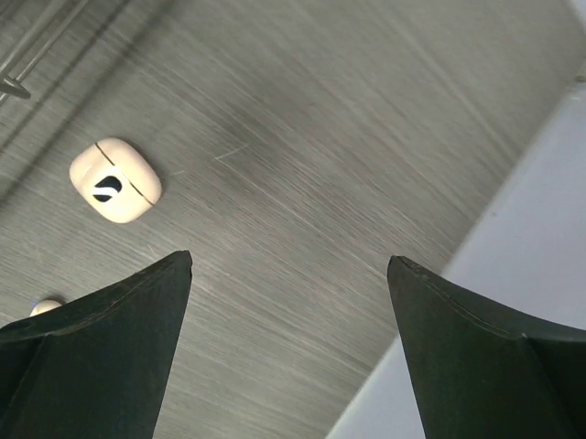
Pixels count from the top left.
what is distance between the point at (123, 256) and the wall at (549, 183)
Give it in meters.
About 0.424 meters.
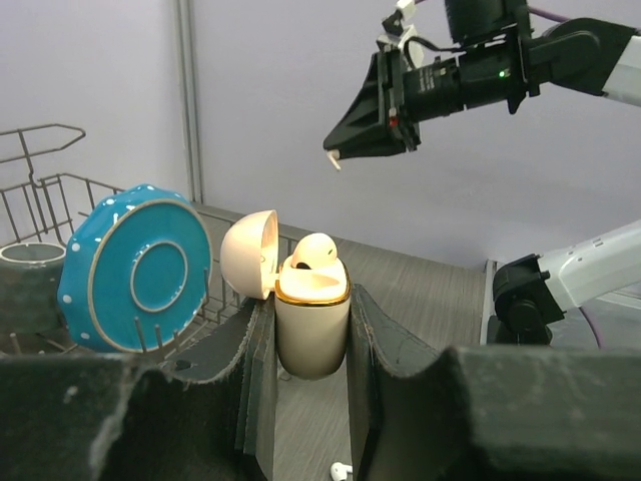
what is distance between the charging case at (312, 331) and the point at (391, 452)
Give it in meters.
About 0.053 meters.
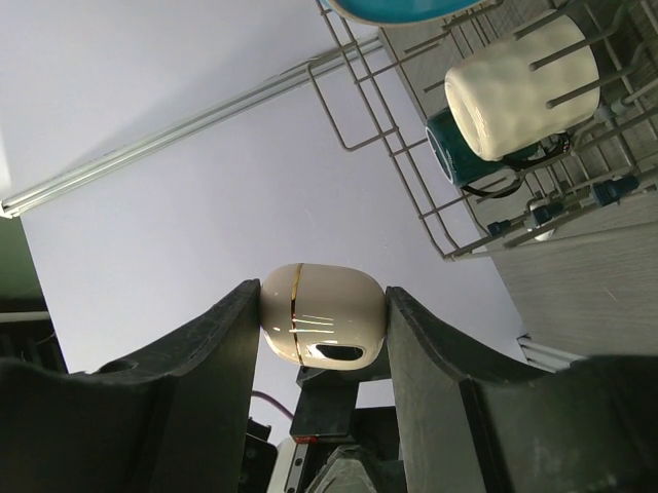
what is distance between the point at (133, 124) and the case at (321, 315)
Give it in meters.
About 0.871 meters.
